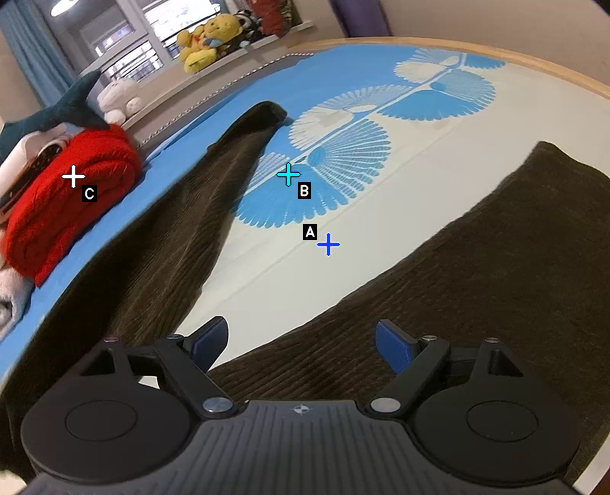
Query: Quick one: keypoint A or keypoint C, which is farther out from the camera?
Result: Keypoint C
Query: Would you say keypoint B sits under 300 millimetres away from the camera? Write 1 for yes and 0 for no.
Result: 0
